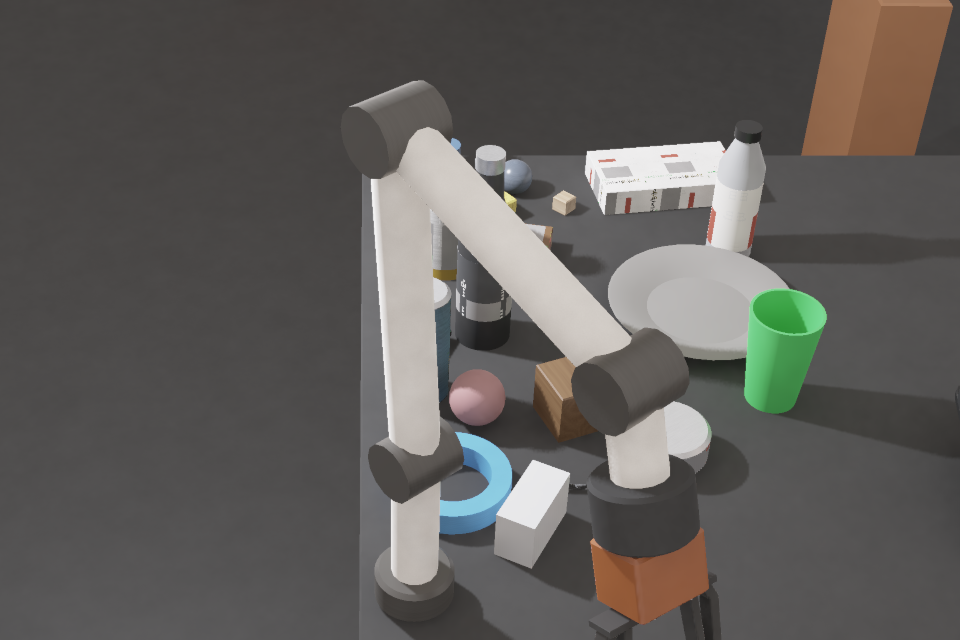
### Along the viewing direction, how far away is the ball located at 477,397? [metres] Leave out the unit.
1.5

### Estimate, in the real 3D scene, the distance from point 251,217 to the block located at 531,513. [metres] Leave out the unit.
1.8

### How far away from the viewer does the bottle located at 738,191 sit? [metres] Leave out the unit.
1.7

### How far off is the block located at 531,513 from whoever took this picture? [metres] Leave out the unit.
1.3

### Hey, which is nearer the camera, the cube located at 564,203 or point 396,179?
point 396,179

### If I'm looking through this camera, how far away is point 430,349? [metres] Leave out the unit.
1.1

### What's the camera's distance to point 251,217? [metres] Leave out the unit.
3.0

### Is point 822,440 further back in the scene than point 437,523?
yes

